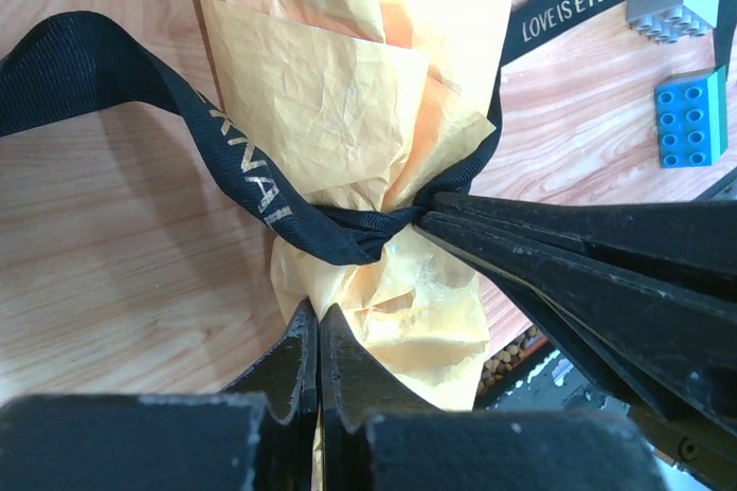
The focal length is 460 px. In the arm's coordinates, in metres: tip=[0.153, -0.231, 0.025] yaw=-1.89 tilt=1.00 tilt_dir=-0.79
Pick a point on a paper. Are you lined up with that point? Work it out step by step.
Paper: at (357, 78)
Going straight down, the gripper lands at: (288, 304)
Offset right in the picture: about -0.018 m (measured parallel to the ground, though from here the point appears right of the landing spot)
Offset up in the picture: about 0.060 m
Picture right, in the arm's axes = (cos(yaw), sin(yaw)) = (cos(-1.89), sin(-1.89)) = (-0.314, -0.949)
Picture up, in the arm's axes = (-sin(yaw), cos(yaw)) = (0.949, -0.314)
Move = offset right * picture right + offset up * picture up = -0.018 * (-0.314, -0.949) + 0.060 * (0.949, -0.314) = (0.063, -0.002) m
Goal = tip + move = (0.153, -0.231) + (0.063, -0.002) = (0.216, -0.233) m
Distance to move = sqrt(0.063^2 + (-0.002)^2) = 0.063 m
Lined up (within 0.02 m)? 0.063 >= 0.02, so no
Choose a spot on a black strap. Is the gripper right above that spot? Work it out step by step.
Black strap: at (76, 69)
Going straight down, the gripper lands at: (288, 304)
Offset right in the picture: about -0.070 m
Offset up in the picture: about 0.064 m
Picture right, in the arm's axes = (cos(yaw), sin(yaw)) = (cos(-1.89), sin(-1.89)) = (-0.314, -0.949)
Picture up, in the arm's axes = (-sin(yaw), cos(yaw)) = (0.949, -0.314)
Move = offset right * picture right + offset up * picture up = -0.070 * (-0.314, -0.949) + 0.064 * (0.949, -0.314) = (0.083, 0.046) m
Goal = tip + move = (0.153, -0.231) + (0.083, 0.046) = (0.236, -0.185) m
Distance to move = sqrt(0.083^2 + 0.046^2) = 0.095 m
Lined up (within 0.02 m)? 0.095 >= 0.02, so no
